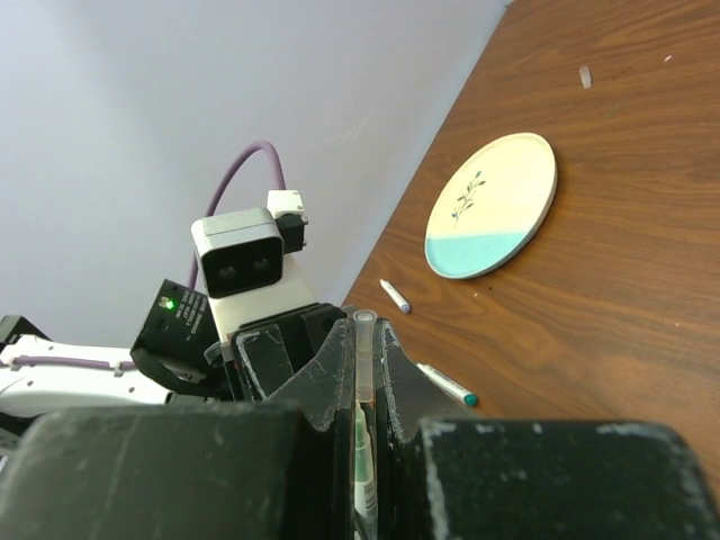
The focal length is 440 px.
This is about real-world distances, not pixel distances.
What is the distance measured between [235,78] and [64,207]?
0.315 metres

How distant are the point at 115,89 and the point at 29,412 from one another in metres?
0.461

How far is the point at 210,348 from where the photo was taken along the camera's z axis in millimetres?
268

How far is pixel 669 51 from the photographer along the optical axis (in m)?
0.441

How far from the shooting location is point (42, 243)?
0.632m

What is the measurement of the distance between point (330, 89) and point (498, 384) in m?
0.548

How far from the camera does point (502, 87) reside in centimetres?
67.8

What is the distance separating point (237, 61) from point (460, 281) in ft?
1.562

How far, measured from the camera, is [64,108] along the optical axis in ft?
1.981

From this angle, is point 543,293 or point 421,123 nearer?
point 543,293

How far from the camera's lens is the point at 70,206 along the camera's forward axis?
0.635 m

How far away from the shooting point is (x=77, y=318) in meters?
0.673

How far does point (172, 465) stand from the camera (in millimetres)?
31

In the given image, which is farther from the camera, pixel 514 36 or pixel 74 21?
pixel 514 36

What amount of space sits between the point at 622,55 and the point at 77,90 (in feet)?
2.297

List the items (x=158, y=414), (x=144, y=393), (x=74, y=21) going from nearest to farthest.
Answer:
(x=158, y=414)
(x=144, y=393)
(x=74, y=21)

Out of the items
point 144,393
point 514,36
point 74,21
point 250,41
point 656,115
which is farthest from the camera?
point 514,36

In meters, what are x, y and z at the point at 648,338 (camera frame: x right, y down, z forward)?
(0.215, 0.047, 0.336)

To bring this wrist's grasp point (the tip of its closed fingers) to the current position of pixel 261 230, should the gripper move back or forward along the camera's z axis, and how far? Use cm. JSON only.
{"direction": "forward", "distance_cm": 7.5}

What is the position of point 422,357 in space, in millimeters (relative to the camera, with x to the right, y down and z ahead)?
(66, 99, 548)

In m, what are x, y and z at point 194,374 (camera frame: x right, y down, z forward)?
(-0.115, 0.064, 0.291)

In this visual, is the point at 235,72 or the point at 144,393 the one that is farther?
the point at 235,72

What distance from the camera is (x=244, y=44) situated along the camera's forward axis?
0.670 metres

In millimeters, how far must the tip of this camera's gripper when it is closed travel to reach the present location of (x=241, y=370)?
106

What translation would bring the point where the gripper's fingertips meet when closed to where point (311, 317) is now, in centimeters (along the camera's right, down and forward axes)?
(-2.9, 0.4, 8.4)

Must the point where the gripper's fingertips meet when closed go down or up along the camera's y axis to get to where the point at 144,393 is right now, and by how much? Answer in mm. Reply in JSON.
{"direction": "down", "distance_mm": 77}

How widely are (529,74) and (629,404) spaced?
19.43 inches
